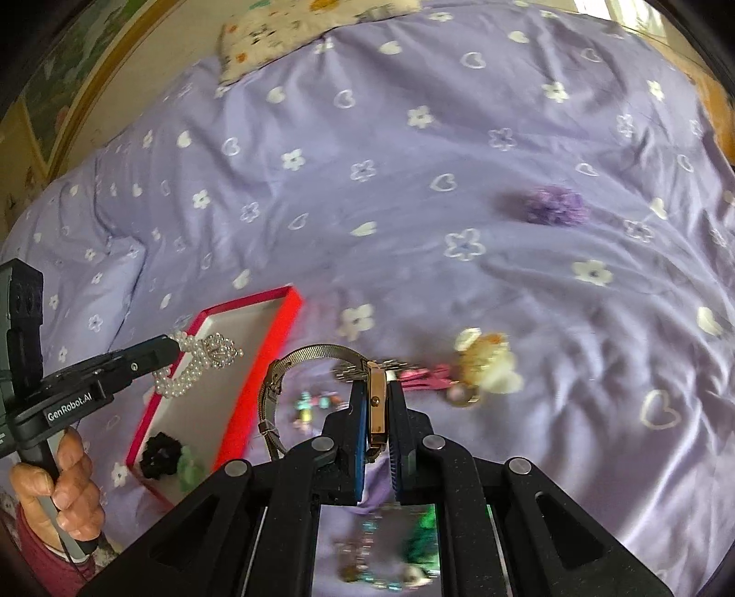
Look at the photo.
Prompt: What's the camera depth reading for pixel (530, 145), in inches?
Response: 13.5

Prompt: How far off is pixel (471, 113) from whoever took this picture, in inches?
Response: 13.8

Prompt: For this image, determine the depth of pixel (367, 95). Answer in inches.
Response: 15.4

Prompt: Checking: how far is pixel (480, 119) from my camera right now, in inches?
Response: 13.8

